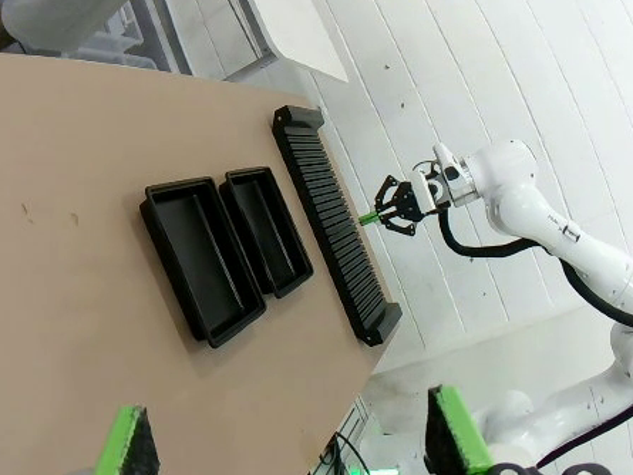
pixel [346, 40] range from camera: 216.9 cm
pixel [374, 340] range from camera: 96.4 cm
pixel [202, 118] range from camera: 74.2 cm
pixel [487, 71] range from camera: 196.3 cm
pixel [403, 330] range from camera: 220.4 cm
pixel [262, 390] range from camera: 63.2 cm
